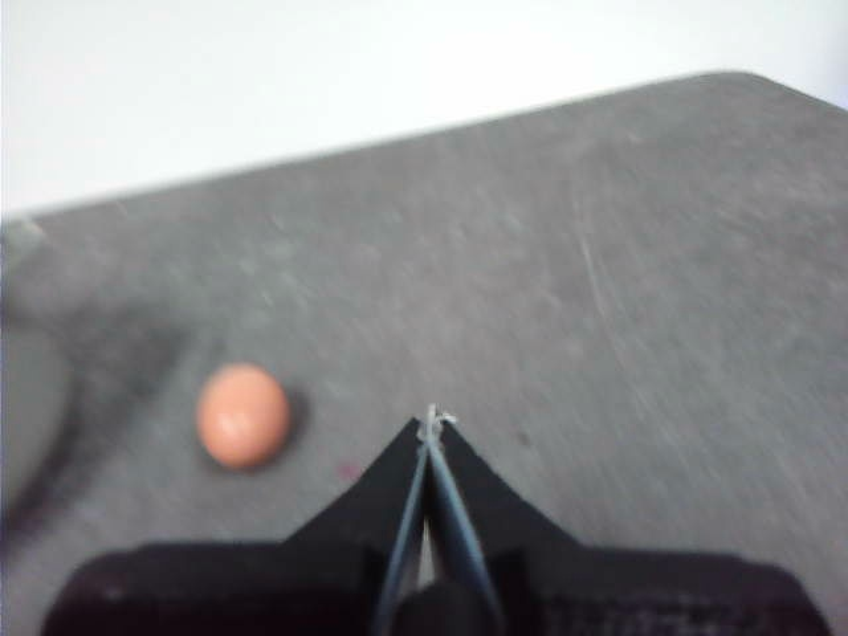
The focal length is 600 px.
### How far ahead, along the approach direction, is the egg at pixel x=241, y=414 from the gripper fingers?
0.143 m

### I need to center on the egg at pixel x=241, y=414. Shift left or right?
left

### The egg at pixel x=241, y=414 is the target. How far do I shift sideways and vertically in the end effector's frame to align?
left 0.095 m and down 0.080 m

